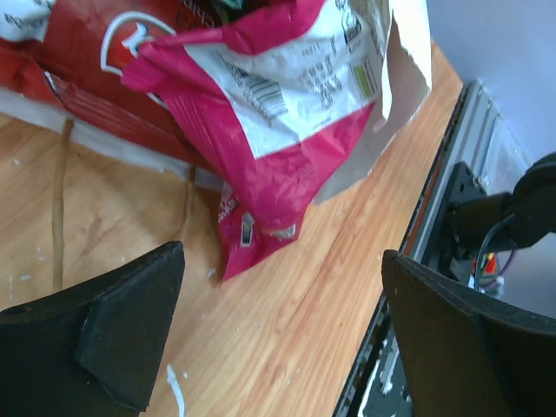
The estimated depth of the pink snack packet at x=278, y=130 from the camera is 5.9in.
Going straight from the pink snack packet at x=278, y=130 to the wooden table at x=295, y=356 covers 6.5in.
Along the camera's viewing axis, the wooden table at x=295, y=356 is 9.4in out.
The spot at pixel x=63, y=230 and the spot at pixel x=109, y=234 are 0.9in apart.
